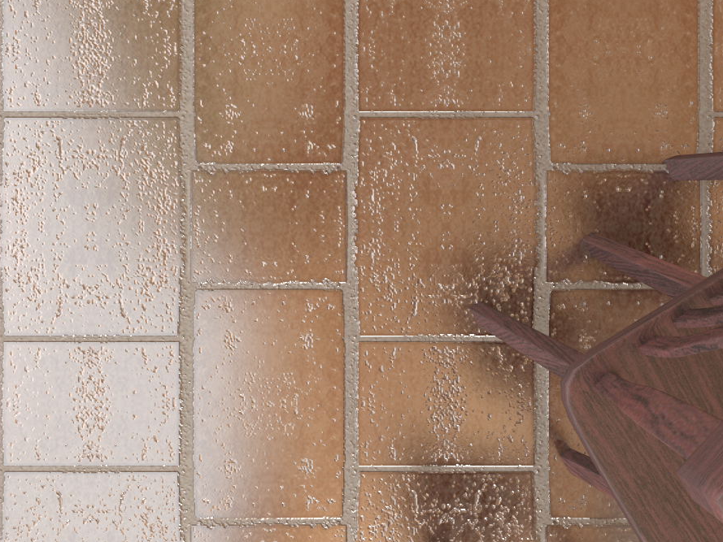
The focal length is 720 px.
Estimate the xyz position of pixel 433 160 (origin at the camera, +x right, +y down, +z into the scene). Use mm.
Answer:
(165, -256, 1657)

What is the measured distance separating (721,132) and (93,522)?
171 centimetres

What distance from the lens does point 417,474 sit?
167cm

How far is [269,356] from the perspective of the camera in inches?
66.0

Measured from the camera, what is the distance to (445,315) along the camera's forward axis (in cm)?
166

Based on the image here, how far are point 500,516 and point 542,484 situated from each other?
0.12 meters

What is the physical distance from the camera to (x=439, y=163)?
166 cm

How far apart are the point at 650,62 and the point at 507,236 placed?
52cm

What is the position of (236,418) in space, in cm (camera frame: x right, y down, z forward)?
(-29, 34, 168)

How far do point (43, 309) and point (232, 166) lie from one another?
55 cm

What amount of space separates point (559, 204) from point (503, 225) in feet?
0.45

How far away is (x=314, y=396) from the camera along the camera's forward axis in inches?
65.9

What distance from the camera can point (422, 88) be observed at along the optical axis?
166 centimetres

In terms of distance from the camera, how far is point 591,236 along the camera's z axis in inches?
63.7

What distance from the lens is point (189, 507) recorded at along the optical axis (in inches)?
66.4

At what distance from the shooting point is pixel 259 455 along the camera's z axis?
168cm

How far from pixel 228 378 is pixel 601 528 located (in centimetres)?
93

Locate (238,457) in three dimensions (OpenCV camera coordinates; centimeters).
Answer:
(-28, 43, 168)
